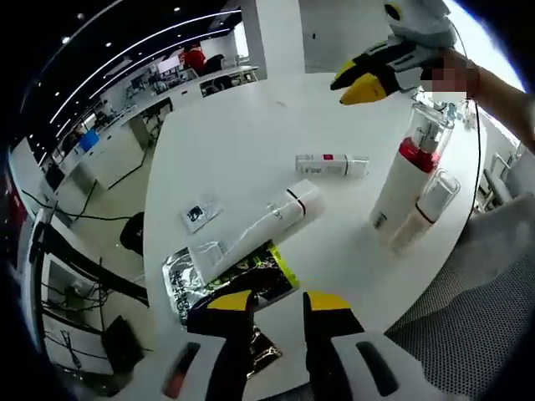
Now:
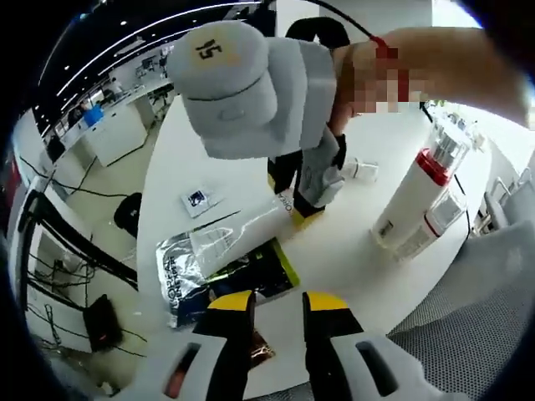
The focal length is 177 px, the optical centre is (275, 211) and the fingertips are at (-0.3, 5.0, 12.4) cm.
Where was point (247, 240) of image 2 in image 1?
[245, 247]
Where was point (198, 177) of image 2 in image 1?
[197, 191]
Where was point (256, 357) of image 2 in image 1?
[264, 358]
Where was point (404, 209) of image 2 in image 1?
[394, 200]
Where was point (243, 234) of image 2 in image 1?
[241, 242]
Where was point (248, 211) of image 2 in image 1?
[244, 219]
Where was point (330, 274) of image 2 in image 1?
[329, 272]
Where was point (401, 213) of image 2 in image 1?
[392, 204]
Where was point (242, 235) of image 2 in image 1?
[240, 243]
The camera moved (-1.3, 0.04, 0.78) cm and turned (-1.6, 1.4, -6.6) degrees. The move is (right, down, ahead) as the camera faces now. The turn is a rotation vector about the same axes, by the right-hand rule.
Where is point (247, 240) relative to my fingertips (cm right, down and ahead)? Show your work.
Match in image 1: (245, 247)
Lens distortion: small
Without the rotation = (245, 247) rotated by (1.6, -1.4, 6.6) degrees = (237, 238)
Parallax in x = 237 - 247 = -10 px
Pixels from centre = 237 - 275 = -38 px
Depth = (focal length * move right - pixels from centre * move ahead) / parallax = (177 * (-1.3) - (-38) * 0.78) / (-10) = (-230.1 - (-29.64)) / (-10) = -200.46 / (-10) = 20.0 cm
Right of the camera = (x - centre x) * depth / focal length = (247 - 275) * 20.0 / 177 = -3.2 cm
Down from the camera = (y - centre y) * depth / focal length = (240 - 211) * 20.0 / 177 = 3.3 cm
Offset = (right, down, depth) - fingertips = (-3.2, 3.3, 20.0) - (-0.3, 5.0, 12.4) = (-2.9, -1.7, 7.6) cm
Between the fingers? no
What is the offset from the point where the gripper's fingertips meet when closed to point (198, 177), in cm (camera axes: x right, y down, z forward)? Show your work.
Match in image 1: (197, 191)
Lens distortion: small
Without the rotation = (197, 191) rotated by (1.6, -1.4, 6.6) degrees = (195, 177)
Parallax in x = 195 - 198 = -3 px, too small to triangulate
Estimated depth ≈ 27.9 cm
Right of the camera ≈ -13.2 cm
Down from the camera ≈ -5.8 cm
Offset = (right, down, depth) - fingertips = (-13.2, -5.8, 27.9) - (-0.3, 5.0, 12.4) = (-12.9, -10.8, 15.5) cm
Between the fingers? no
